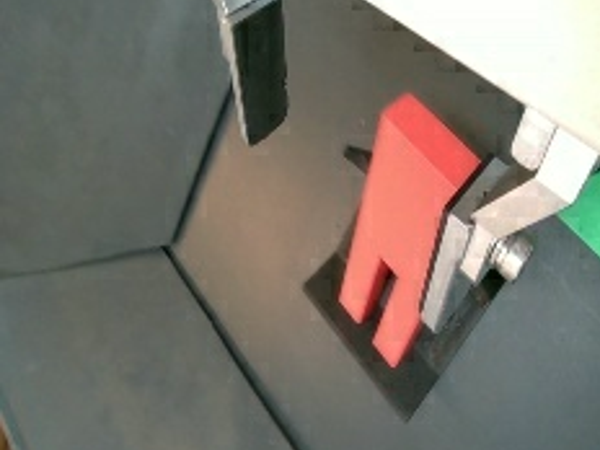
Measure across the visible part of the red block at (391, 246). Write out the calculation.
Real size ≈ 14.6 cm
Endpoints: (367, 316), (436, 121)
Size in pixels = √((436 - 367)² + (316 - 121)²) = 207 px
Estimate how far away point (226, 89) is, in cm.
40.6
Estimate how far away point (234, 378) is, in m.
0.428
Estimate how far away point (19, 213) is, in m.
0.439
